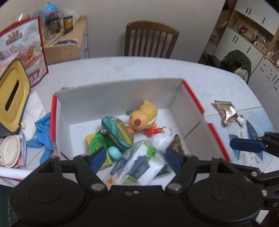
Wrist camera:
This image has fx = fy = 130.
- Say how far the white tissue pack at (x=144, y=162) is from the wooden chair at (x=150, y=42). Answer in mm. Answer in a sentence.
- In the real scene, the white tissue pack at (x=144, y=162) and the wooden chair at (x=150, y=42) are separated by 1161 millimetres, point to point.
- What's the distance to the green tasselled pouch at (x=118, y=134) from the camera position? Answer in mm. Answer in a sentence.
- The green tasselled pouch at (x=118, y=134) lies at roughly 245 millimetres from the camera.
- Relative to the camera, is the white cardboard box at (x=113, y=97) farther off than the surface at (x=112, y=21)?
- no
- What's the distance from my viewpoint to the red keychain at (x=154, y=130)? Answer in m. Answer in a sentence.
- The distance between the lens and the red keychain at (x=154, y=130) is 0.310 metres.
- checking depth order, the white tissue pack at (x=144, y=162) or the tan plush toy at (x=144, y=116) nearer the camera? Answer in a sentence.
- Of the white tissue pack at (x=144, y=162) and the tan plush toy at (x=144, y=116), the one in front from the camera's view is the white tissue pack.
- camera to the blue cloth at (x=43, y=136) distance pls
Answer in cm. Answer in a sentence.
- The camera is separated from the blue cloth at (x=43, y=136) by 22.7 centimetres.
